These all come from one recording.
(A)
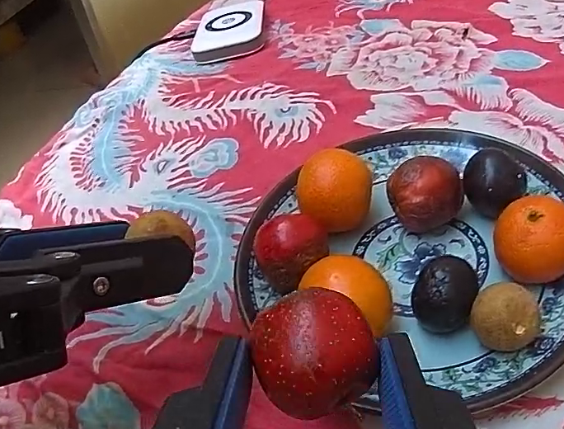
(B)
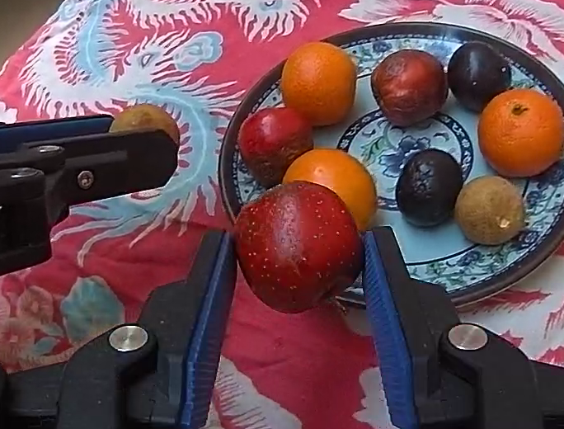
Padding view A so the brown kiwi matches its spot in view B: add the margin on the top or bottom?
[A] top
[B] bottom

[B] bottom

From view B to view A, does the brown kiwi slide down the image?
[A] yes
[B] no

[A] yes

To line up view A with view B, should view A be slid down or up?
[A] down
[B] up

[B] up

